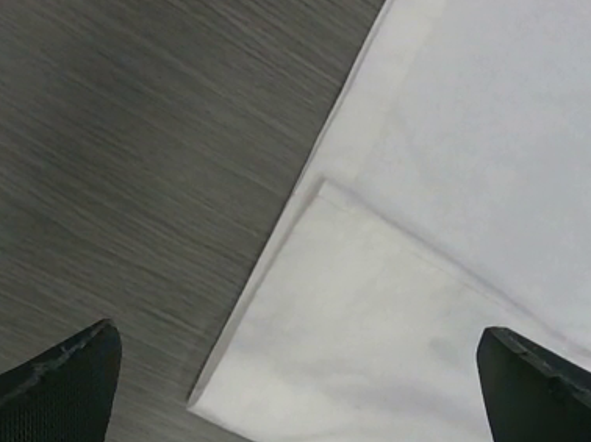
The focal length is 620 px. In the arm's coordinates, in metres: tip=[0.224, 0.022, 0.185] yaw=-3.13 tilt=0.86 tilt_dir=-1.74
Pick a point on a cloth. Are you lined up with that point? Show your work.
Cloth: pixel (576, 117)
Spot straight below the gripper: (240, 285)
Gap right in the image ≈ 0.192 m
Gap up in the image ≈ 0.094 m
Image right, in the arm's axes = (cos(yaw), sin(yaw)) = (cos(-3.13), sin(-3.13)) = (-1.000, -0.012)
Image up, in the arm's axes = (-sin(yaw), cos(yaw)) = (0.012, -1.000)
Move = gap right * image right + gap up * image up = 0.192 * (-1.000, -0.012) + 0.094 * (0.012, -1.000) = (-0.191, -0.096) m
Goal = tip + move = (0.224, 0.022) + (-0.191, -0.096) = (0.033, -0.074) m
Length of the move = sqrt((-0.191)^2 + (-0.096)^2) = 0.214 m
Lined up (within 0.02 m)? 0.214 >= 0.02, so no
